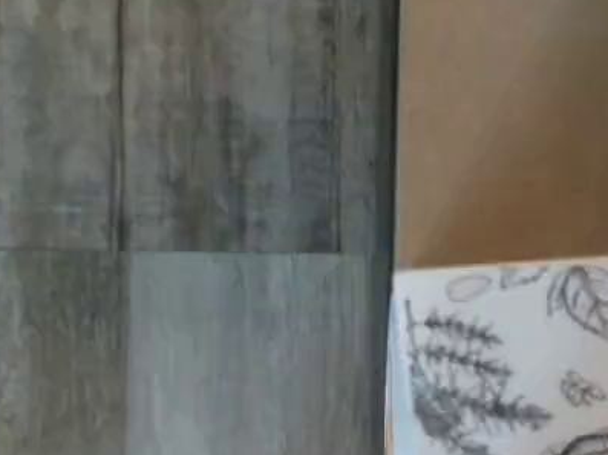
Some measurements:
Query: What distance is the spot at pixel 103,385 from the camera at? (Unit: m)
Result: Its depth is about 0.366 m.
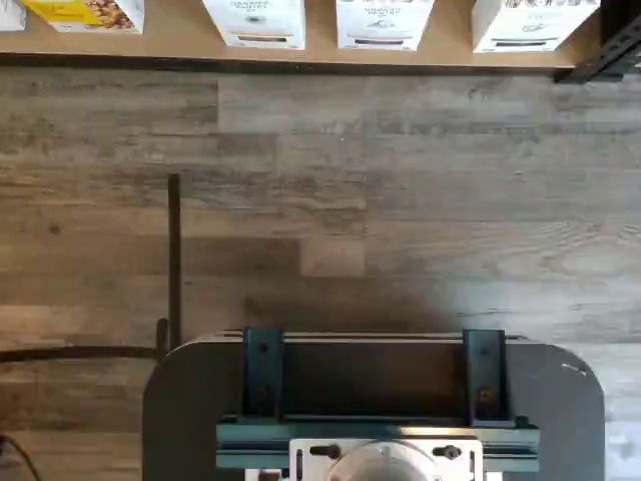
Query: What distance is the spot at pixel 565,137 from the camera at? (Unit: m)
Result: Its depth is about 0.988 m.
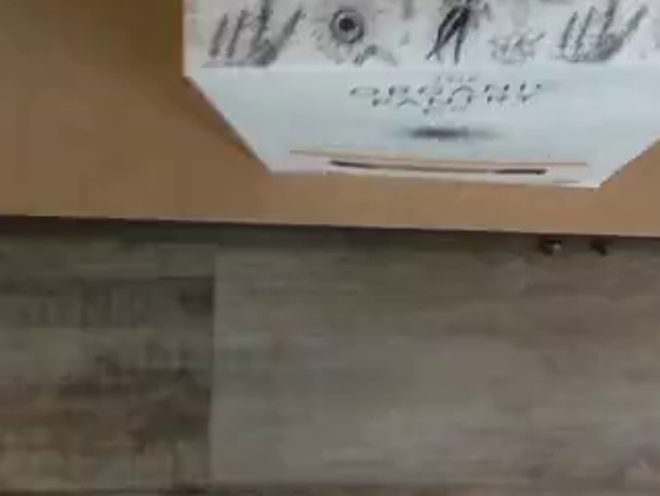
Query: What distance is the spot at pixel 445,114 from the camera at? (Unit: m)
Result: Its depth is about 0.302 m.
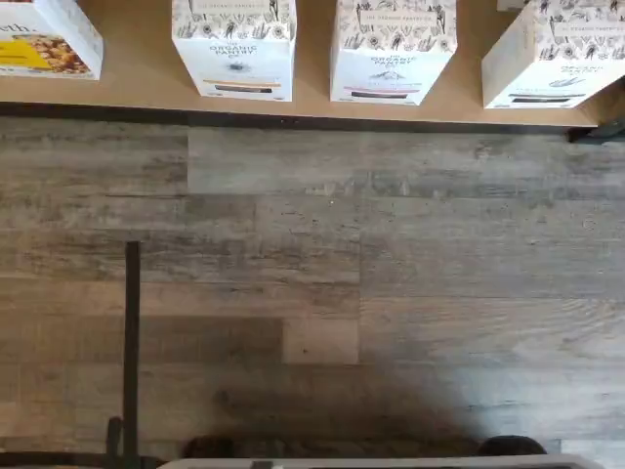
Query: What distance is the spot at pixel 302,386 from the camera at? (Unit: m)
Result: Its depth is about 0.818 m.
